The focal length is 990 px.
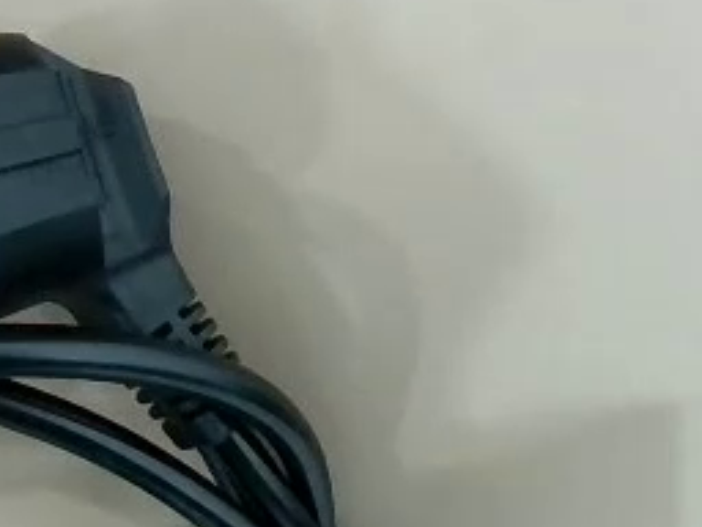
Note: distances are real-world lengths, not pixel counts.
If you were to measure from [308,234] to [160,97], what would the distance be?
31 mm

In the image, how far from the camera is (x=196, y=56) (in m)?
0.145

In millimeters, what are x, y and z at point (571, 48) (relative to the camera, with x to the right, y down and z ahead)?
(35, -34, 153)

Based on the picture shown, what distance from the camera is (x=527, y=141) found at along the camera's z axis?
6.11 inches

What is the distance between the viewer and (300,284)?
0.505 feet

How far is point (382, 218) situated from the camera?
15.4 centimetres

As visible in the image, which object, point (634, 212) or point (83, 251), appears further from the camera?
point (634, 212)

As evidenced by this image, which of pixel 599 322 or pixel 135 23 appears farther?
pixel 599 322

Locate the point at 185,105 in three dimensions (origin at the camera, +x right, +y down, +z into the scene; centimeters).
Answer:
(-2.5, -2.4, 14.6)

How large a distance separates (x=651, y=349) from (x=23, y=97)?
110mm

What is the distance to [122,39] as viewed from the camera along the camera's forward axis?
0.469ft

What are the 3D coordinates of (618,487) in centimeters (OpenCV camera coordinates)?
(4.8, 4.0, 17.0)

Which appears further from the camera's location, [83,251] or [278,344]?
[278,344]

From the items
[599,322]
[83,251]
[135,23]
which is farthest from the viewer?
[599,322]

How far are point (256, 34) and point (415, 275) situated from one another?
0.045 metres

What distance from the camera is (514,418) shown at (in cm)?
16.4

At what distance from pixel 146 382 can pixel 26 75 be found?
0.133 feet

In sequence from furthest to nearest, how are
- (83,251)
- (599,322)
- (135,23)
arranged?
(599,322), (135,23), (83,251)

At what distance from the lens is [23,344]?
11.4cm

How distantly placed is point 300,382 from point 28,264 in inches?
2.18

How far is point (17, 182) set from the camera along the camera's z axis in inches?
4.39

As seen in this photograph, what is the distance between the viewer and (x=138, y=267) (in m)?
0.129
